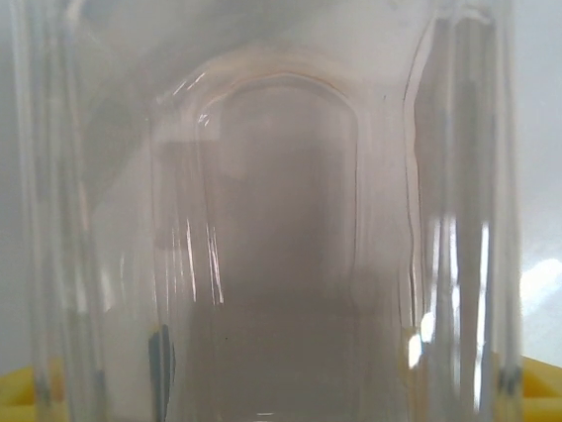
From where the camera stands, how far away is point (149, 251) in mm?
110

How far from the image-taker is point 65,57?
0.360ft

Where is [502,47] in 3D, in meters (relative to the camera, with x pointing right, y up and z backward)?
(0.062, 0.046, -0.107)

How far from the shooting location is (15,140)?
10.9 cm

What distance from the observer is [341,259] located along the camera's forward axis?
108 millimetres

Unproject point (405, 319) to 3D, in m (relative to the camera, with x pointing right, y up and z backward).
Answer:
(0.035, -0.030, -0.109)

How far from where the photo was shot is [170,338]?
0.109 meters

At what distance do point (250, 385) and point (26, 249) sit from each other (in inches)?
2.91

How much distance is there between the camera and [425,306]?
10.9 cm

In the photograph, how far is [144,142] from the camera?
0.361ft

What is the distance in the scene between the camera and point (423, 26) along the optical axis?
0.354 ft

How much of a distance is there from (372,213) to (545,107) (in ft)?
0.183

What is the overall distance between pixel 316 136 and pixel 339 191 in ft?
0.055

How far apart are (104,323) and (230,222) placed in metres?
0.046

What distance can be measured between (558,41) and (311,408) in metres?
0.124

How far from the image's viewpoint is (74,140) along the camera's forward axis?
0.363 ft

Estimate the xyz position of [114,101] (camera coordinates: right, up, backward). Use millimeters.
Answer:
(-48, 31, -110)

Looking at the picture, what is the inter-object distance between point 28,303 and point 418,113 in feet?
0.397
